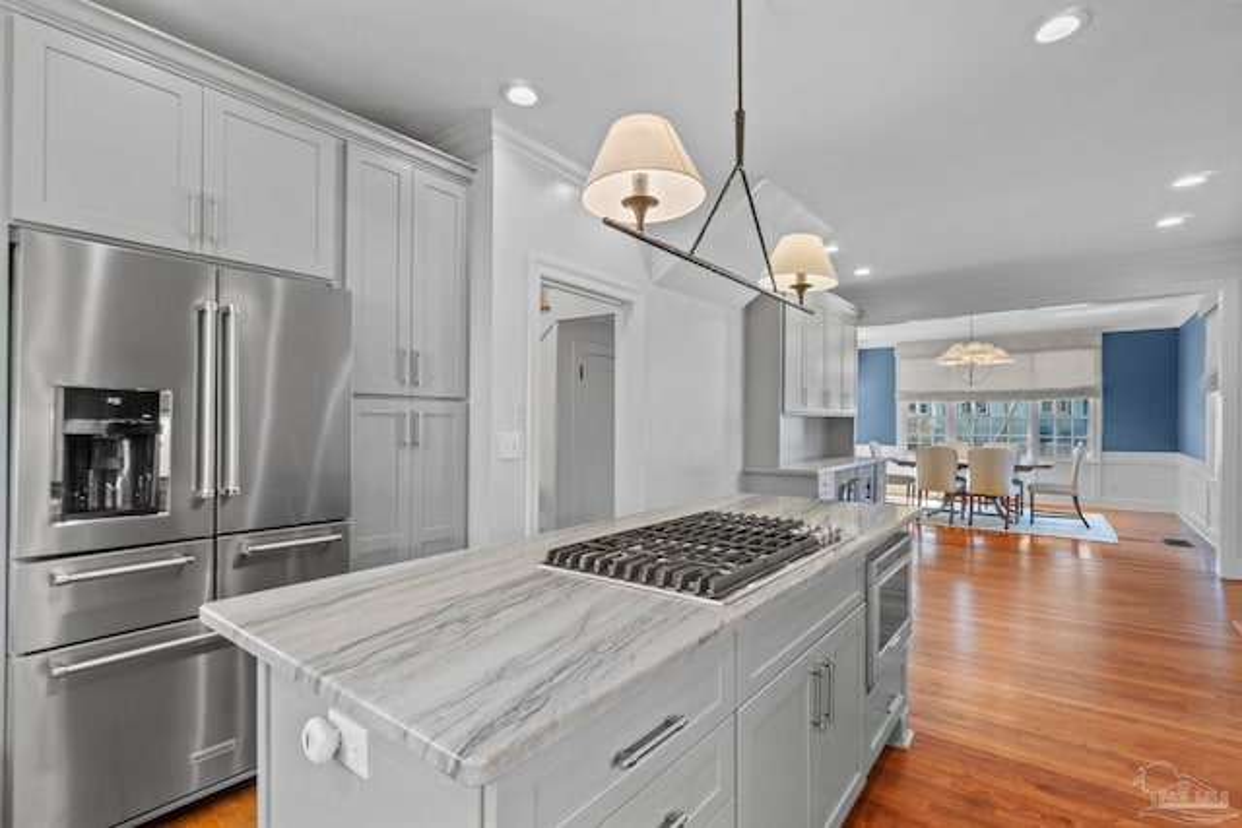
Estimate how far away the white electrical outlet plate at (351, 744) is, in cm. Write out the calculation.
Edges: (330, 709), (367, 779)
Physical size ~ 11.9 cm
Size in pixels = sqrt((367 - 330)**2 + (779 - 709)**2) = 79 px
Focal length ~ 610 px
Distance = focal length * physical size / size in pixels = 610 * 11.9 / 79 = 91.9 cm
